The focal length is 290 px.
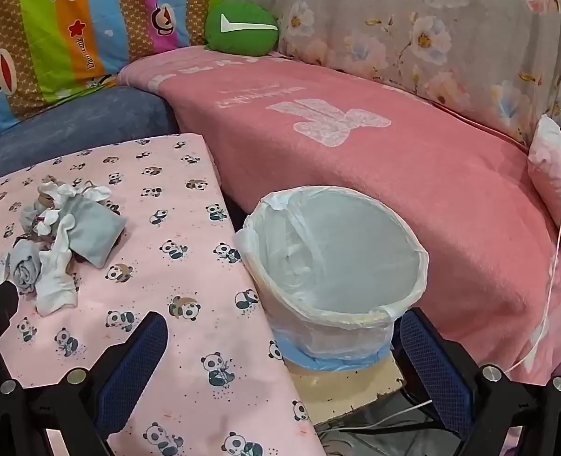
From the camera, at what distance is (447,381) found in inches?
2.68

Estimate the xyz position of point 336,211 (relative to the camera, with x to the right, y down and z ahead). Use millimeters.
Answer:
(91, -28, 467)

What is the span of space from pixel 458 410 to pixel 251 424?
7.97 inches

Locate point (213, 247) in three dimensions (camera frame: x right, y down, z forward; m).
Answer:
(-0.084, 0.024, 0.353)

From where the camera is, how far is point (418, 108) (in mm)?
769

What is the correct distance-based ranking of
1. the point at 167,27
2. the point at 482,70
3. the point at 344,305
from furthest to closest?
the point at 167,27, the point at 482,70, the point at 344,305

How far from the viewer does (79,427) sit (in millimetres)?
44

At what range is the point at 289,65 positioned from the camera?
999 millimetres

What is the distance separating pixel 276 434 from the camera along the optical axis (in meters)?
0.20

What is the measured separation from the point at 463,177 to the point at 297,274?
38.5 cm

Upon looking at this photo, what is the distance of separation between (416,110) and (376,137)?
333 millimetres

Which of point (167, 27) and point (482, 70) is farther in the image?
point (167, 27)

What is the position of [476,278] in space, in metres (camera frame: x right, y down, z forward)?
(0.286, 0.071, 0.348)

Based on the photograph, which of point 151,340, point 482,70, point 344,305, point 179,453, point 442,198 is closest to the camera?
point 151,340

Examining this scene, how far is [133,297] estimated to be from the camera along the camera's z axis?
0.29m

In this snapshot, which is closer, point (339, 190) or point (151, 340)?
point (151, 340)

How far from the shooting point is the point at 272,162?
55.2 cm

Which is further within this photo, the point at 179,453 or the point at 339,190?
the point at 339,190

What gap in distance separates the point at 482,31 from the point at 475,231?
2.362ft

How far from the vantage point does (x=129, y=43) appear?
33.85 inches

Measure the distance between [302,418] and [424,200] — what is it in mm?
362

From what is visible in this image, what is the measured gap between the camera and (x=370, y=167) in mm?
467

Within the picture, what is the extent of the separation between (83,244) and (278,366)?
0.27m
